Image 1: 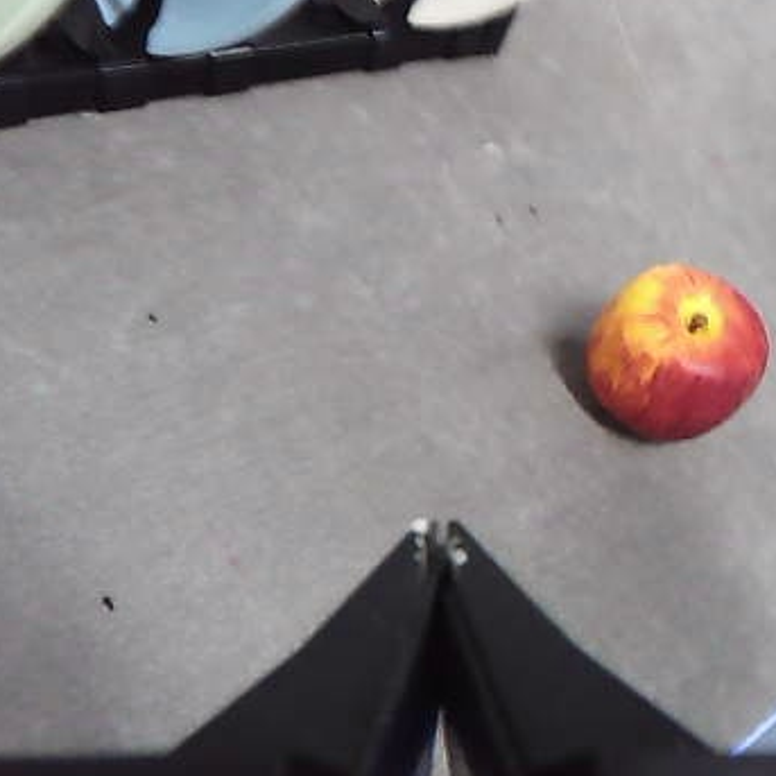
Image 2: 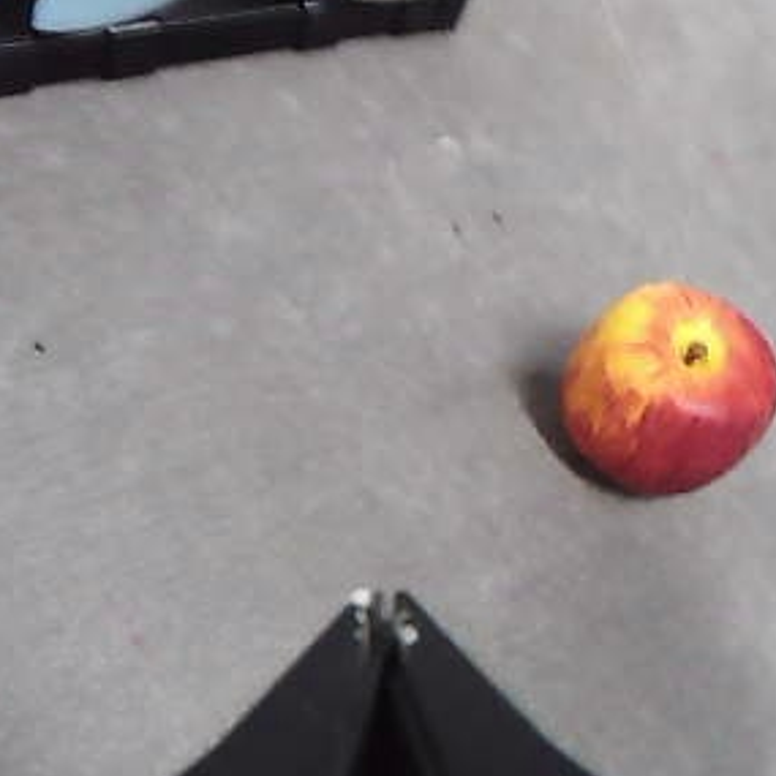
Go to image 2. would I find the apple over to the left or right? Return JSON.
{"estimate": "right"}
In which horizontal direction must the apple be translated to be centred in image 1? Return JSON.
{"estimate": "left"}
